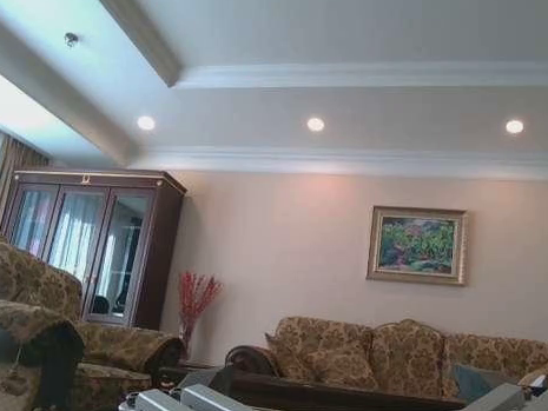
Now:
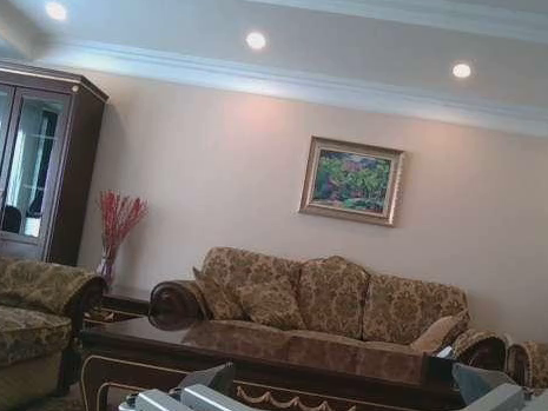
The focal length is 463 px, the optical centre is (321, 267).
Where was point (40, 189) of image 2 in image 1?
[128, 273]
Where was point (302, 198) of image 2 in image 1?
[368, 265]
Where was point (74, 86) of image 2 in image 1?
[158, 181]
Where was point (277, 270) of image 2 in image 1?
[348, 335]
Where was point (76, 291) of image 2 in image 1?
[155, 349]
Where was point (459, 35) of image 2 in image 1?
[506, 91]
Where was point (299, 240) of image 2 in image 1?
[369, 307]
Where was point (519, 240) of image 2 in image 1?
out of view
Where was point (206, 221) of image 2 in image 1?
[277, 295]
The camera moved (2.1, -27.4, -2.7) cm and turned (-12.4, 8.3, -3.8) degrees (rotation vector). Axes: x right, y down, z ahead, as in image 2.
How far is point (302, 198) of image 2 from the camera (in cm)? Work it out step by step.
Same point in image 1: (368, 265)
Lens distortion: small
Without the rotation = (368, 265) rotated by (12.4, -8.3, 3.8) degrees = (304, 164)
Shift in y = 164 − 198 = -34 px
Pixels from centre = 164 − 267 = -103 px
Depth = (focal length × move down − pixels from centre × move ahead) ÷ shift = (463 × (-27.4) − (-103) × (-2.7)) ÷ (-34) = (-12686.2 − 278.1) ÷ (-34) = -12964.3 ÷ (-34) = 381.3 cm
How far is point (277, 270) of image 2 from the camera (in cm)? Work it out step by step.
Same point in image 1: (348, 335)
Lens distortion: small
Without the rotation = (348, 335) rotated by (12.4, -8.3, 3.8) degrees = (279, 234)
Shift in y = 234 − 270 = -36 px
Pixels from centre = 234 − 267 = -33 px
Depth = (focal length × move down − pixels from centre × move ahead) ÷ shift = (463 × (-27.4) − (-33) × (-2.7)) ÷ (-36) = (-12686.2 − 89.1) ÷ (-36) = -12775.3 ÷ (-36) = 354.9 cm
